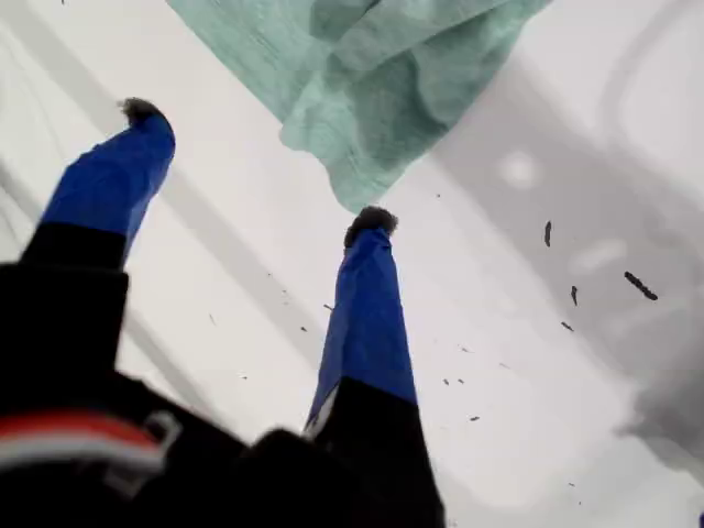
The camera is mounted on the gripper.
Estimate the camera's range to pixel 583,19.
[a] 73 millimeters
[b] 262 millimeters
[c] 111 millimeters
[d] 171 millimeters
d

